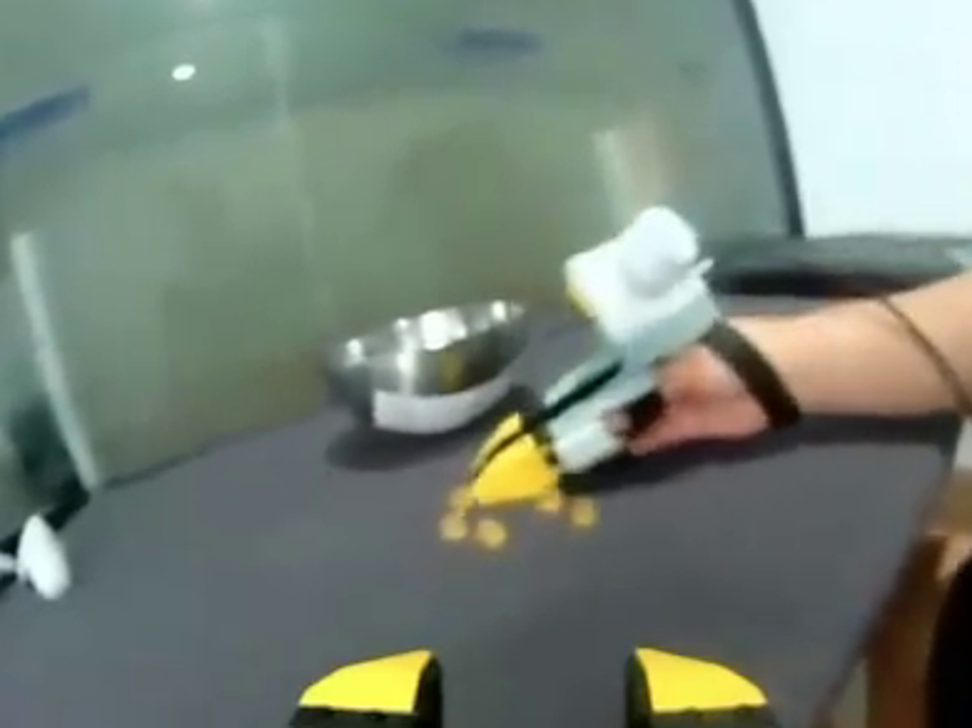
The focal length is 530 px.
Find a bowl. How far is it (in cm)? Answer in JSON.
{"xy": [432, 370], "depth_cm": 39.8}
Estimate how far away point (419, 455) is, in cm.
43.2
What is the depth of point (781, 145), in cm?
134.9
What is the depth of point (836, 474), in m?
0.27
